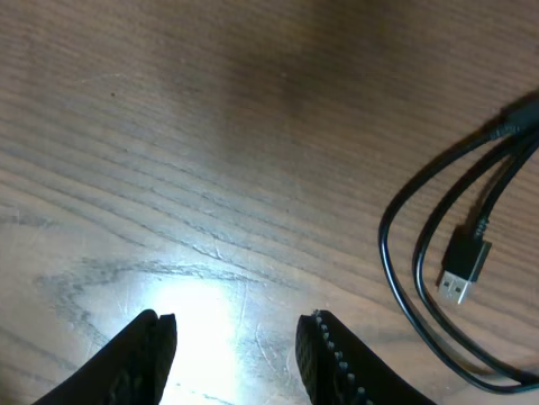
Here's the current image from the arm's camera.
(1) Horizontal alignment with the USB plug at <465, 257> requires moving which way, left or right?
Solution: right
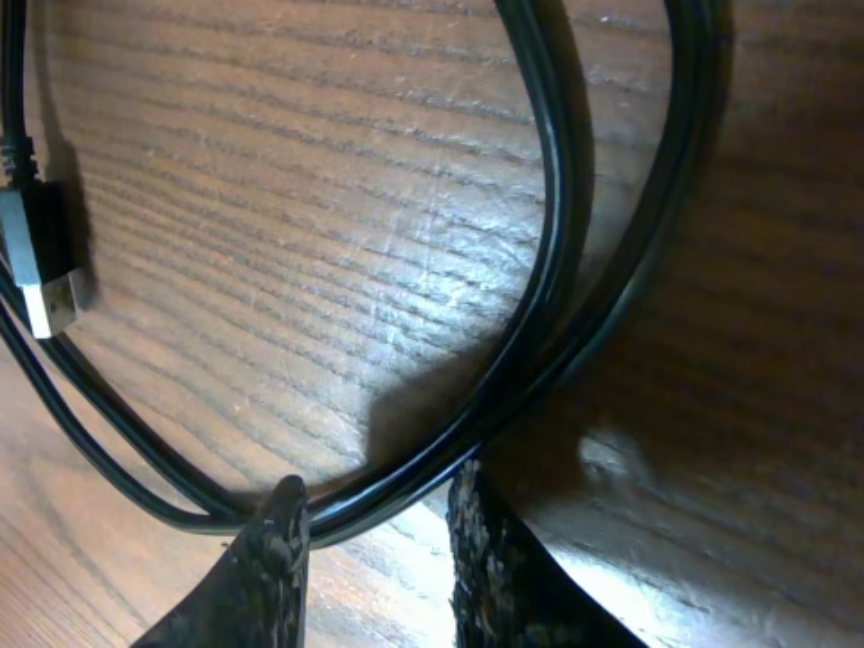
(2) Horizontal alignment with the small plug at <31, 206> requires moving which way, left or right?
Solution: left
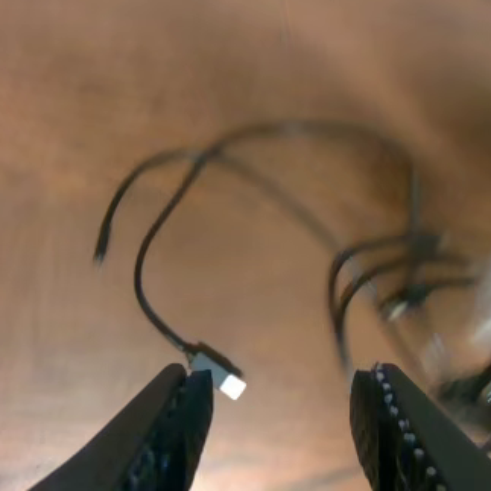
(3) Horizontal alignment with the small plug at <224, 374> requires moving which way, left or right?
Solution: left
